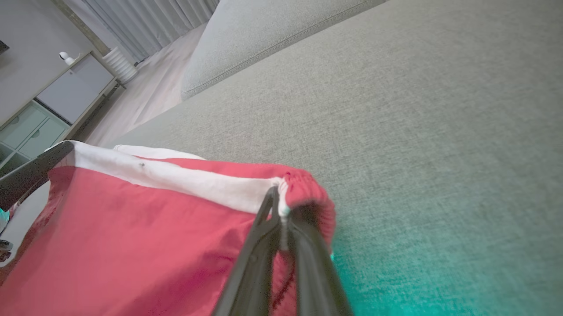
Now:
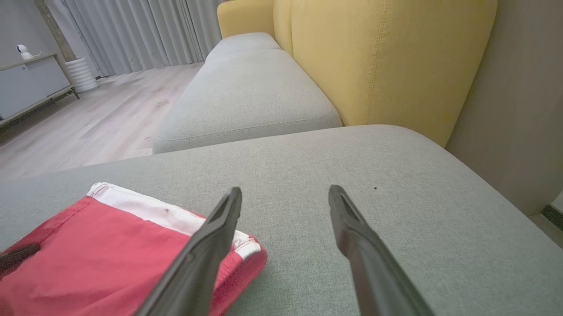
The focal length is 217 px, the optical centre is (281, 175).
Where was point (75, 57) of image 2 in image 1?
[109, 49]
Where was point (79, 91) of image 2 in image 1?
[124, 81]
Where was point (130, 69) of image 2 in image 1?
[159, 45]
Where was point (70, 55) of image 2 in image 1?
[104, 49]
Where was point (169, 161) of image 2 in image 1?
[189, 103]
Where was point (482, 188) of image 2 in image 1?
out of view
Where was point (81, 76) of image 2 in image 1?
[120, 66]
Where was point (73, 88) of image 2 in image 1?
[118, 81]
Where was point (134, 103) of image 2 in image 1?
[170, 76]
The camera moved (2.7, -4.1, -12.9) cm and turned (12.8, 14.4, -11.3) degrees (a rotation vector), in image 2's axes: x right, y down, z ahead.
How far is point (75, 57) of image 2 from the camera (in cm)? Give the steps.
Match in image 1: (109, 49)
Lens distortion: too large to triangulate
Depth by eye ≈ 254.9 cm
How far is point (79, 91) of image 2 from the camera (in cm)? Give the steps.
Match in image 1: (124, 81)
Lens distortion: too large to triangulate
Depth by eye ≈ 255.1 cm
